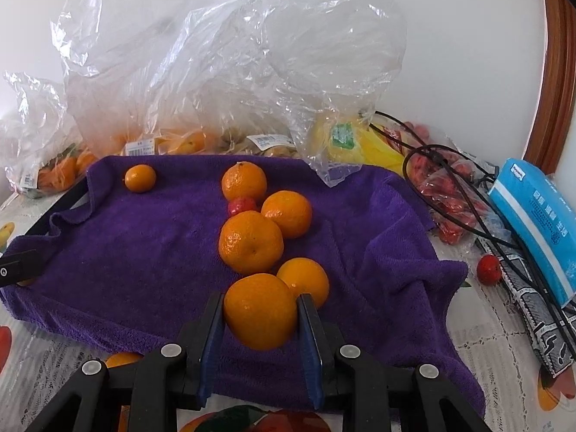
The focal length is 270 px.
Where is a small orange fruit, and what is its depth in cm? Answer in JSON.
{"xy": [259, 302], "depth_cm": 10.1}
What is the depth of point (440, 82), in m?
0.277
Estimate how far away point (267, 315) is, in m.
0.099
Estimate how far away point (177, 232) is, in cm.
22.6
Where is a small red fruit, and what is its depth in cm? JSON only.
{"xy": [247, 203], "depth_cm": 22.3}
